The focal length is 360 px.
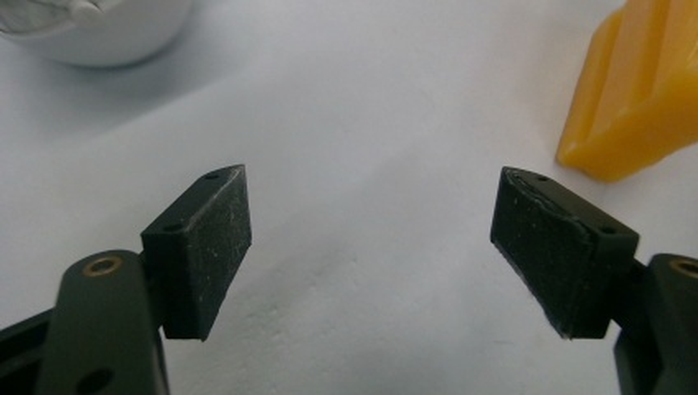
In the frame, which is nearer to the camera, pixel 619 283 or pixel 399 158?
pixel 619 283

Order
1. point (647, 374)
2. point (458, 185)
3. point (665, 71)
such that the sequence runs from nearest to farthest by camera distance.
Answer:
point (647, 374)
point (665, 71)
point (458, 185)

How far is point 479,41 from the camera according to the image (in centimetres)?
20.8

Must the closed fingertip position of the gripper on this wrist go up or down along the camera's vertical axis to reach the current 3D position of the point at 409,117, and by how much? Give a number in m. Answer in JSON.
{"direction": "up", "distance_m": 0.036}

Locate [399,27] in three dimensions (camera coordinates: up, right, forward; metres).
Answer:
(0.099, 0.029, 0.206)

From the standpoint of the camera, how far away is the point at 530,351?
0.470 ft

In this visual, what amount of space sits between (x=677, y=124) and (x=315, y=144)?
144 millimetres

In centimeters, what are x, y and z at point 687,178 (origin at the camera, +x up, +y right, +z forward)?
(1.0, 17.6, 18.5)

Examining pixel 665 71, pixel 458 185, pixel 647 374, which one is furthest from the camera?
pixel 458 185

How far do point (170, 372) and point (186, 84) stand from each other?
13.0cm

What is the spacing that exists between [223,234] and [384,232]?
82 mm

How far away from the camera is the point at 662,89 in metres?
0.125

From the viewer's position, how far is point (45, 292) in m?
0.135

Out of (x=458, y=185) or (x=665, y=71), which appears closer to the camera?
(x=665, y=71)

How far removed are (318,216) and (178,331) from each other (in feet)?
0.283

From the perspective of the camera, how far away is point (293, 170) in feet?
0.539

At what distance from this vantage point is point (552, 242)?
82mm

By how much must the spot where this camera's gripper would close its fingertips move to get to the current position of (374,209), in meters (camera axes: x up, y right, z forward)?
(-0.010, 0.007, 0.053)

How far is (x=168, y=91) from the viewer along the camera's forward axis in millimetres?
175

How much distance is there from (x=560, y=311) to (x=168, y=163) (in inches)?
6.18

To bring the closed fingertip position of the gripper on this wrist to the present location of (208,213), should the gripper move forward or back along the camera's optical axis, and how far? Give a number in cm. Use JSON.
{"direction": "back", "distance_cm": 2.6}

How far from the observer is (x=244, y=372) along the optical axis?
0.428 ft

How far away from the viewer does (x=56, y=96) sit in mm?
168

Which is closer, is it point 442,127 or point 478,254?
point 478,254

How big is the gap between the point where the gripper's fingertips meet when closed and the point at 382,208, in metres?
0.055

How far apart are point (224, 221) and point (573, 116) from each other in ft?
0.592

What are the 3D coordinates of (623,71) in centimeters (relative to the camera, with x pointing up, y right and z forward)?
(5.5, 12.0, 15.5)
